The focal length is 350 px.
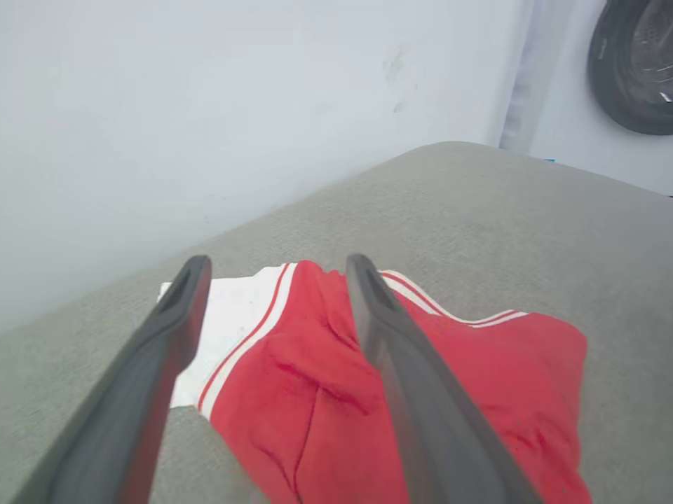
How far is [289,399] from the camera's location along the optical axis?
8.67 inches

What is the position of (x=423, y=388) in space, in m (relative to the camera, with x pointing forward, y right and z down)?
(0.067, 0.016, 0.026)

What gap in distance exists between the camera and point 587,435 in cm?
23.0

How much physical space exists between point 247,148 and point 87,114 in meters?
0.23

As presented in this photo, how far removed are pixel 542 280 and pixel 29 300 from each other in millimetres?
639

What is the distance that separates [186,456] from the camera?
0.20 meters

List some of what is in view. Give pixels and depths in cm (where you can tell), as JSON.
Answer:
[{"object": "garment", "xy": [300, 399], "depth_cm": 22.0}, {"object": "washing machine door", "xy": [664, 64]}]

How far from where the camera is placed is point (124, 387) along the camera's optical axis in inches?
2.38

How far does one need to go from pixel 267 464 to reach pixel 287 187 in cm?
48.8

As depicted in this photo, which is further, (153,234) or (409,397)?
(153,234)

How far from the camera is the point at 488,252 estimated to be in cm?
36.9

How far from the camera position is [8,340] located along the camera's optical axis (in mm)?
272

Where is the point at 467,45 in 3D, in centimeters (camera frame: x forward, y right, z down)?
(71.9, 26.6, -42.5)

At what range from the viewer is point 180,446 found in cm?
20.4

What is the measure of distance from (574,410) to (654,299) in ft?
0.55

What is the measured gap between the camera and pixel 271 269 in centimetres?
33.7

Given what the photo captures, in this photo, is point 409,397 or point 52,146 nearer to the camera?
point 409,397

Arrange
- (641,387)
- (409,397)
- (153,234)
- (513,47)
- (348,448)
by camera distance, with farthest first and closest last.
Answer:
(513,47), (153,234), (641,387), (348,448), (409,397)
